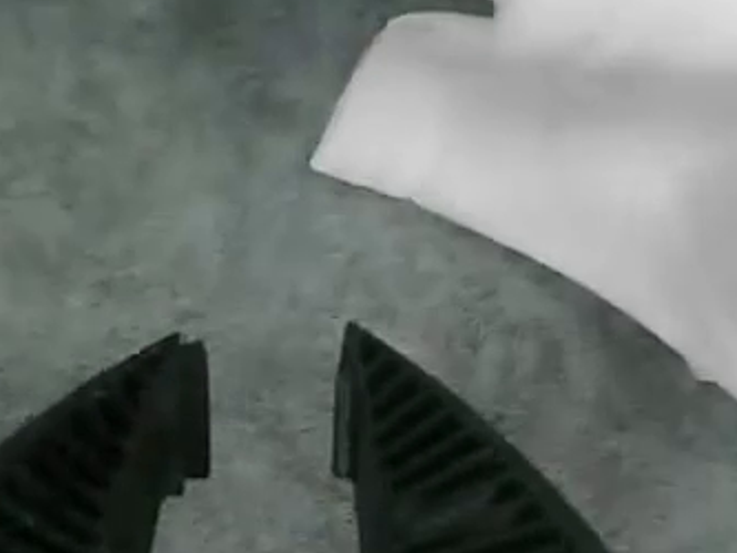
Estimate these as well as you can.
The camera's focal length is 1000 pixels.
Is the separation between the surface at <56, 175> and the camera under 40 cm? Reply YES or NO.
YES

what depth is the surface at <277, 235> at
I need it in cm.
17.0 cm

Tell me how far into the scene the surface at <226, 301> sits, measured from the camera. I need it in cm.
17.4 cm

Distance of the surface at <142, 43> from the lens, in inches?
5.9 in

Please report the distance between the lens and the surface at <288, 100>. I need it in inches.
6.3 in

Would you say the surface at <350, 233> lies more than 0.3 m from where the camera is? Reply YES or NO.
NO

